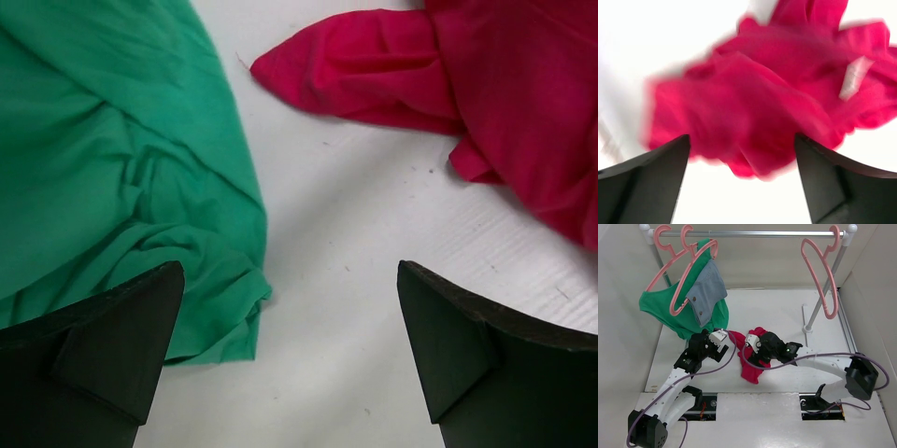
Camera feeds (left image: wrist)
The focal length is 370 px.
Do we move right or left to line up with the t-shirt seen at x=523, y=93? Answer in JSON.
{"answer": "right"}
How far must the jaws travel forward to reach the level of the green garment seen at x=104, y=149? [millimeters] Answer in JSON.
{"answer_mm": 124}
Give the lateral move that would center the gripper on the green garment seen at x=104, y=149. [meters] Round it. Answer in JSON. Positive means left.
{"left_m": 0.13}
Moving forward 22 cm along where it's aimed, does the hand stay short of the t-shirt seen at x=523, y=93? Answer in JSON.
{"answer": false}
